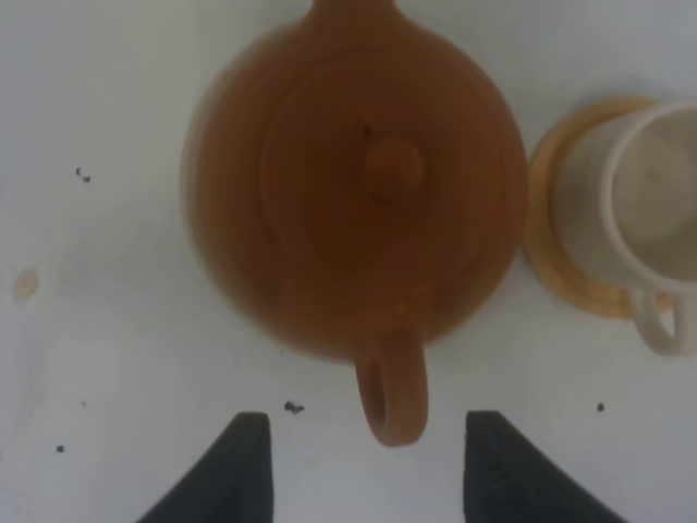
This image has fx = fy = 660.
Question: How distant is the spot at (419,233) from the brown teapot seen at (355,181)?
Answer: 1.9 centimeters.

Question: how far away is the spot at (590,356) from the camera in this shot
Answer: 22.1 centimeters.

Question: The spot at (331,481) or the spot at (419,233): which one is nearer the camera?
Answer: The spot at (419,233).

Question: depth from camera for the brown teapot seen at (355,181)
Answer: 14.7 centimeters.

Question: i need the depth for the spot at (484,45)
Answer: 21.8 centimeters.

